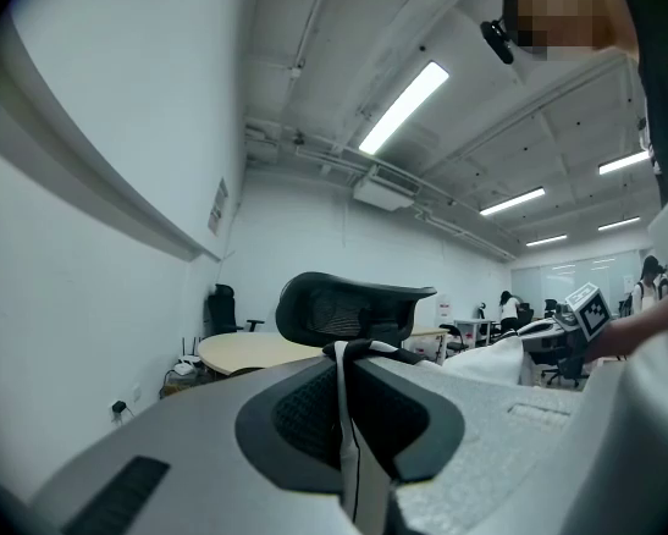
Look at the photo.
How far off is the spot at (244,259) from whoever took this picture? 2.51 metres.
How far off is the spot at (452,211) from whoever took this picture? 3.72 metres.
How far off is the spot at (369,280) from whoever took this picture? 3.19 metres.
How far off is the spot at (298,116) from whoever took this picture? 1.99 metres.
How far off is the spot at (475,263) from whoever took this picture? 4.43 metres.
